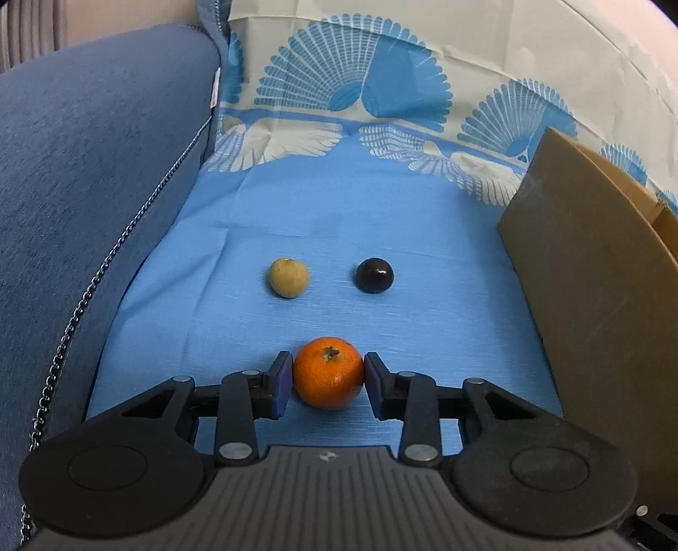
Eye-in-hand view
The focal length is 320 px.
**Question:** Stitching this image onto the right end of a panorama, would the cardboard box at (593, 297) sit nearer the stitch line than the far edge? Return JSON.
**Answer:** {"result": "no"}

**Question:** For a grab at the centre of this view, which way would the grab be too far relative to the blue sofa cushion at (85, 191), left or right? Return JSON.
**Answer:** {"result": "right"}

